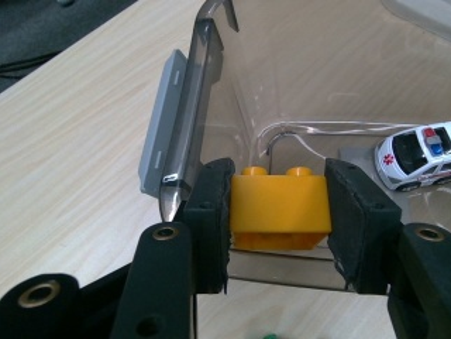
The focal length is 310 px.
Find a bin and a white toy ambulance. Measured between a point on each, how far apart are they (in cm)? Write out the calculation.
Bin: pixel (348, 92), depth ~ 28.9 cm
White toy ambulance: pixel (424, 154), depth ~ 21.3 cm
Gap in the image plane ~ 6.9 cm
Depth gap = 28.9 - 21.3 = 7.6 cm
Total distance = sqrt(gap in the image plane**2 + depth gap**2) = sqrt(6.9**2 + 7.6**2) = 10.3 cm
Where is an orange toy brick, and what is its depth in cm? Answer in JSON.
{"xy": [278, 211], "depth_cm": 9.6}
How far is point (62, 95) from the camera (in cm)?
32.6
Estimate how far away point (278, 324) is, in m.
0.218
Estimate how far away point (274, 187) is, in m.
0.101
